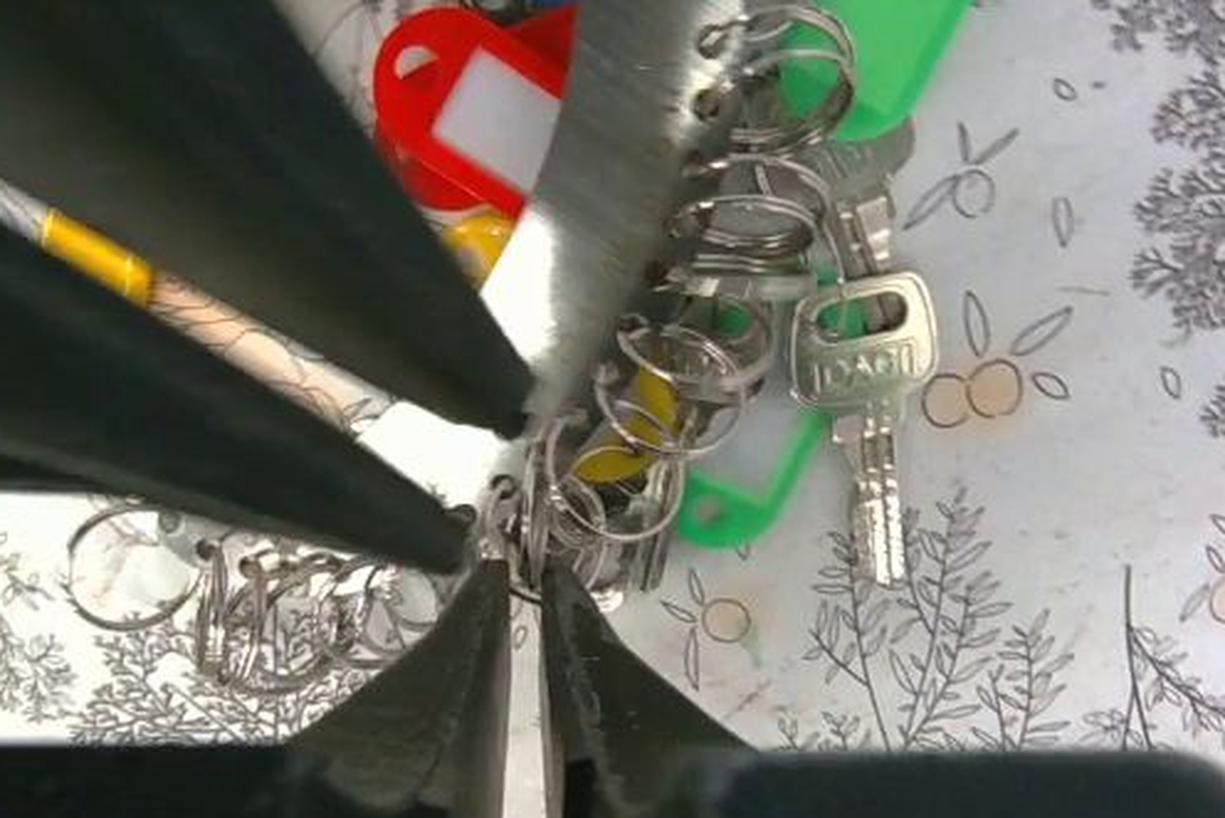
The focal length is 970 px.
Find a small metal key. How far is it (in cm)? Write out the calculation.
Position in the image: (858, 379)
Edge pixels: (863, 280), (863, 567)
Span in the image = 567 − 280 = 287 px
Real span ≈ 4.8 cm
Distance = focal length × real span / span in the image = 970 × 4.8 / 287 = 16.2 cm
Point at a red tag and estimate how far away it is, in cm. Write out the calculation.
Position in the image: (475, 119)
Edge pixels: (381, 49), (548, 146)
Span in the image = √((548 − 381)² + (146 − 49)²) = 193 px
Real span ≈ 2.8 cm
Distance = focal length × real span / span in the image = 970 × 2.8 / 193 = 14.1 cm
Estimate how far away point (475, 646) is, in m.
0.11
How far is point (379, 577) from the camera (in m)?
0.17
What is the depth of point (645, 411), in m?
0.15
